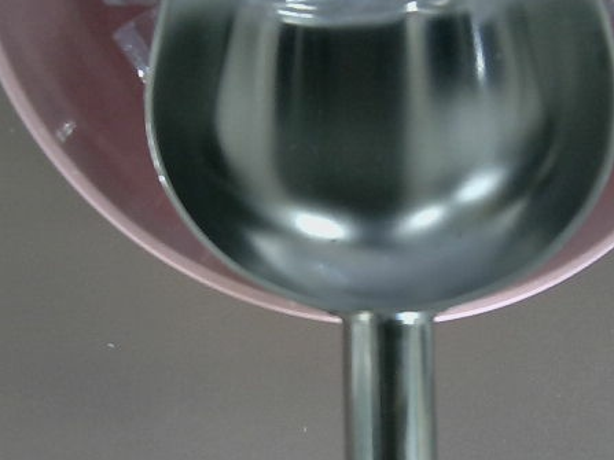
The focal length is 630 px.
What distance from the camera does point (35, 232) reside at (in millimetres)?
238

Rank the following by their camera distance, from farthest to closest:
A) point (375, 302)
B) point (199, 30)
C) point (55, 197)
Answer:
point (55, 197) → point (199, 30) → point (375, 302)

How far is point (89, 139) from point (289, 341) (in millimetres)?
116

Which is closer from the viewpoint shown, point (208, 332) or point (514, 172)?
point (514, 172)

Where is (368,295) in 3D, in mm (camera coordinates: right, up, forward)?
(12, -12, 118)

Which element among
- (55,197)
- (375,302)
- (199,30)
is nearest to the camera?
(375,302)

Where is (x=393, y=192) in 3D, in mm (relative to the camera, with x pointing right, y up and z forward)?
(17, 7, 126)

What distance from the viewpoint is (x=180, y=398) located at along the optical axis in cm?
24.3

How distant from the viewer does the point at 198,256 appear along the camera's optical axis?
0.477 ft

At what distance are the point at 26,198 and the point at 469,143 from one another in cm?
17.4

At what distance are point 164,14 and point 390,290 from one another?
7.9cm

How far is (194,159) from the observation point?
0.132m

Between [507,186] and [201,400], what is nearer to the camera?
[507,186]

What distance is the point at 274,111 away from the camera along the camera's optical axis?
0.435ft

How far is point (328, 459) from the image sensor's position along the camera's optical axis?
24.8 cm

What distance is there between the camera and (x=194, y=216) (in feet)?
0.421

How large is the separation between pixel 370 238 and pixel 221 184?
32mm

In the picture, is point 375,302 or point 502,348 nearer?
point 375,302

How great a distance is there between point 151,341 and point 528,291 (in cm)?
14.7

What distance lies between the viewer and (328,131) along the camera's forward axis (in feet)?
0.428

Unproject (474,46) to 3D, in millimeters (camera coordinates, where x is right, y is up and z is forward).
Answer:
(36, 40, 137)

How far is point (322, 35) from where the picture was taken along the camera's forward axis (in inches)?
5.43
